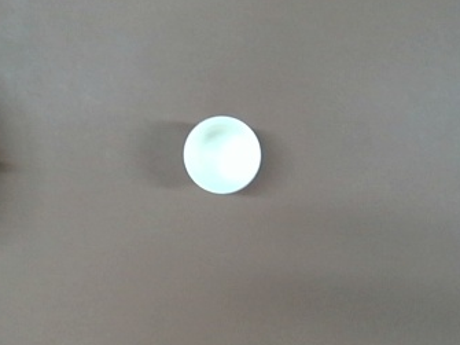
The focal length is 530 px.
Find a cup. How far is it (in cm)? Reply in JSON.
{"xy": [220, 151], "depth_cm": 55.1}
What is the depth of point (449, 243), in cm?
62.8
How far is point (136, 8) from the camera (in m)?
0.600
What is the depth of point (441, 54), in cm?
60.0
